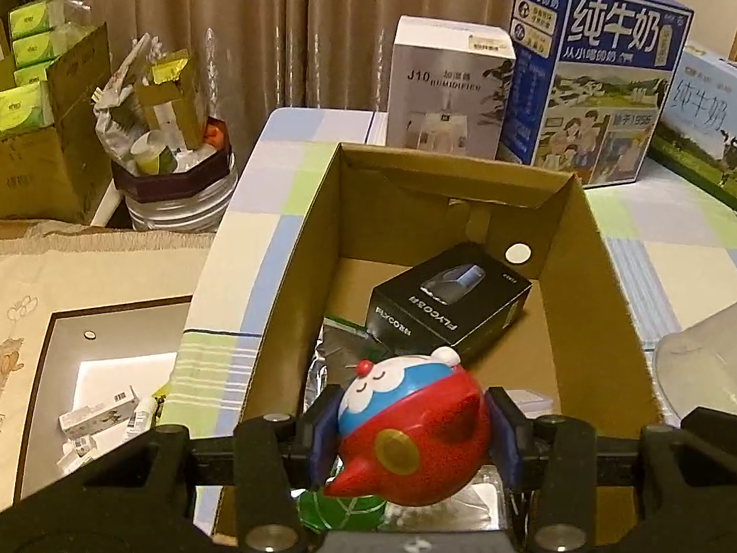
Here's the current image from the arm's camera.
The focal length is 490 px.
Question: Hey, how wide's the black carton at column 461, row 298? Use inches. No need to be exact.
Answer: About 4 inches.

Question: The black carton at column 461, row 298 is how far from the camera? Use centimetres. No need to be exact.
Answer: The black carton at column 461, row 298 sits about 39 centimetres away.

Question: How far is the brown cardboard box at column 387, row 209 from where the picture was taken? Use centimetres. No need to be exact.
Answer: 45 centimetres from the camera.

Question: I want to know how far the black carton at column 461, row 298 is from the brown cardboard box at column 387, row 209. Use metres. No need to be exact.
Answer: roughly 0.12 metres

